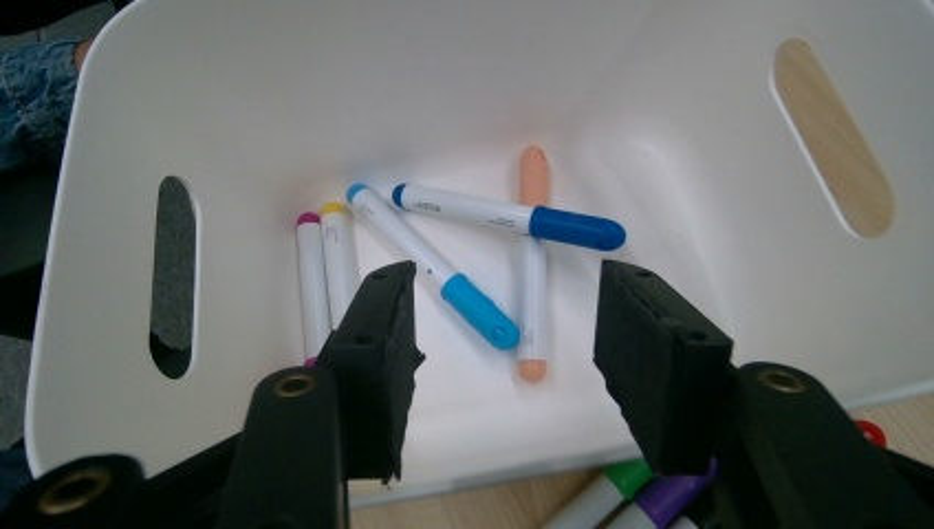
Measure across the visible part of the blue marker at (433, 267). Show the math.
True span ≈ 13.1 cm
Endpoints: (349, 187), (514, 344)
Apparent span = √((514 − 349)² + (344 − 187)²) = 228 px
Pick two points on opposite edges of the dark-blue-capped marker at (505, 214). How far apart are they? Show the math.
True span ≈ 13.2 cm
Endpoints: (393, 192), (624, 238)
Apparent span = √((624 − 393)² + (238 − 192)²) = 236 px
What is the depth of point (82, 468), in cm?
5.7
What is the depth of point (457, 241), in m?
0.277
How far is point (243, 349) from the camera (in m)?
0.215
